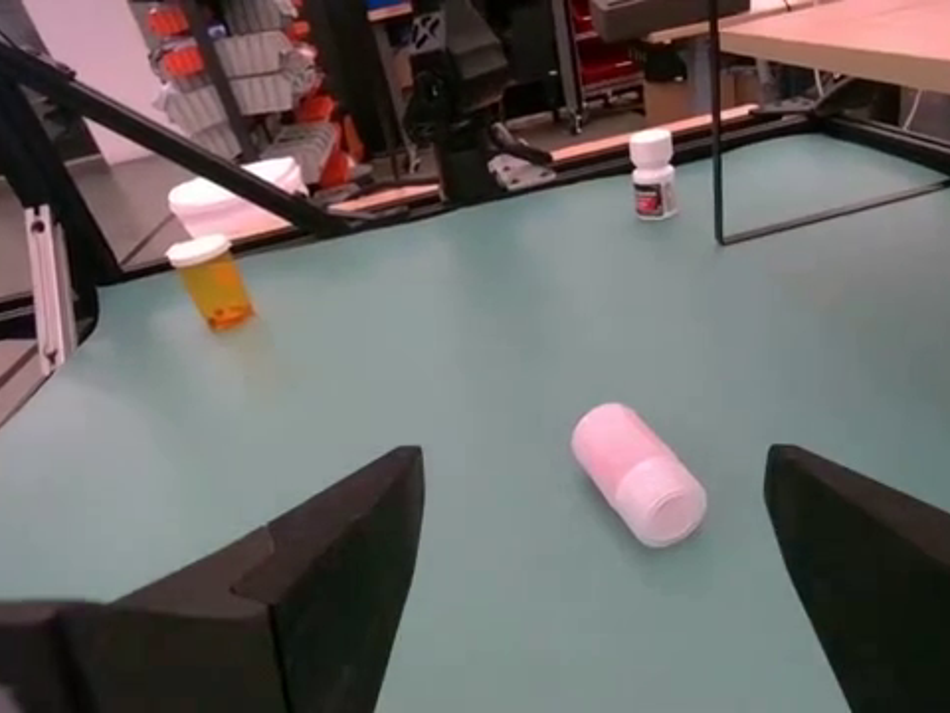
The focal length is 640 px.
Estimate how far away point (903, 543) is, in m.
0.071
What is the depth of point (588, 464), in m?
0.271
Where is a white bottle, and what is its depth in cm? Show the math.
Pixel: (650, 141)
Edges: (649, 129), (657, 218)
Size in the image = √((657 − 649)² + (218 − 129)²) = 89 px
Physical size ≈ 7.1 cm
Depth = focal length × physical size / size in the image = 640 × 7.1 / 89 = 51.1 cm
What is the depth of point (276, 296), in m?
0.545
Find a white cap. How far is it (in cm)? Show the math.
Pixel: (204, 248)
Edges: (167, 258), (228, 243)
Size in the image = √((228 − 167)² + (258 − 243)²) = 63 px
Physical size ≈ 4.6 cm
Depth = focal length × physical size / size in the image = 640 × 4.6 / 63 = 46.7 cm
